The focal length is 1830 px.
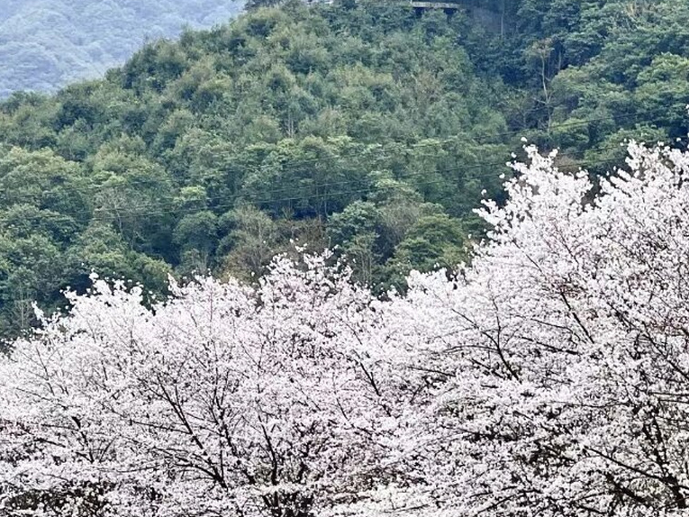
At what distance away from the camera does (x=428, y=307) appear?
33386 mm

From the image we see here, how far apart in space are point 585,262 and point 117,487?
54.0 ft

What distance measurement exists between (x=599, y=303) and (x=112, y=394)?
16.5 meters

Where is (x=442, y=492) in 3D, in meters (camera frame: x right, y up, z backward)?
(1.63, -3.88, -30.46)

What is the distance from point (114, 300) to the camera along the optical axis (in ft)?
154

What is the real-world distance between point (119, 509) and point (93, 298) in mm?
8360

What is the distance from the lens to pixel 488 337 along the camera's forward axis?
31.0 meters

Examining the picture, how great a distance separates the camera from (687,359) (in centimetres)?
2706

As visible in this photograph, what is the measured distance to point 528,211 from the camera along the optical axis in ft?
105

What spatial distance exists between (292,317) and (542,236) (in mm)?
12335

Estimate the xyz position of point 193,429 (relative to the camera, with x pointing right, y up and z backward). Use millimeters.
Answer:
(-3175, -3583, -38354)

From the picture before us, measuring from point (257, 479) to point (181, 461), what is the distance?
1830 millimetres

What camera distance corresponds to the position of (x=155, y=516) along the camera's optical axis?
39.5m

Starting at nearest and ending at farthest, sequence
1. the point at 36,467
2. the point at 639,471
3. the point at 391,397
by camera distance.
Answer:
1. the point at 639,471
2. the point at 391,397
3. the point at 36,467

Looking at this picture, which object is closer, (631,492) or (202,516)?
(631,492)

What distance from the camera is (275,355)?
39774 mm

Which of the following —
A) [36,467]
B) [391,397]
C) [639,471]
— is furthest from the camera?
[36,467]

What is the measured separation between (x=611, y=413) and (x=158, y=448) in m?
13.2

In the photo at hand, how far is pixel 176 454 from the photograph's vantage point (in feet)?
126

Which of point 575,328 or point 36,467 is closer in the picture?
point 575,328

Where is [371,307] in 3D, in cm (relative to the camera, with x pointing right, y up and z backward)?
(69, -127, -4733)

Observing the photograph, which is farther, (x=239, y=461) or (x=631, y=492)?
(x=239, y=461)

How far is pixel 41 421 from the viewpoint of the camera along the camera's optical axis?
45176 millimetres
